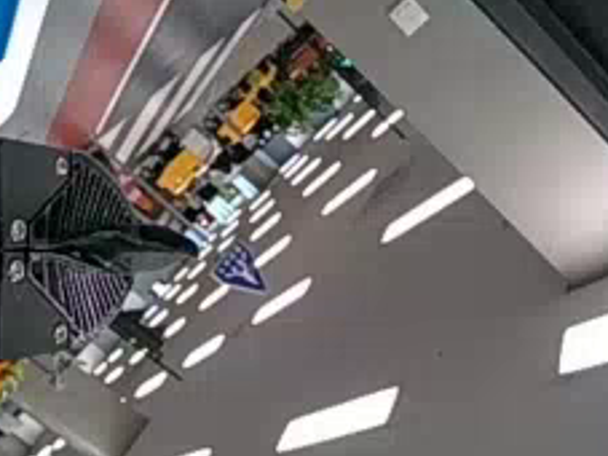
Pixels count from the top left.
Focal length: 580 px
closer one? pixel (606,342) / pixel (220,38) pixel (606,342)
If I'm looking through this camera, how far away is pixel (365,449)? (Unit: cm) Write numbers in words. three hundred twenty-three centimetres
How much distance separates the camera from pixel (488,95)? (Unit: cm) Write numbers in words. two hundred forty-six centimetres
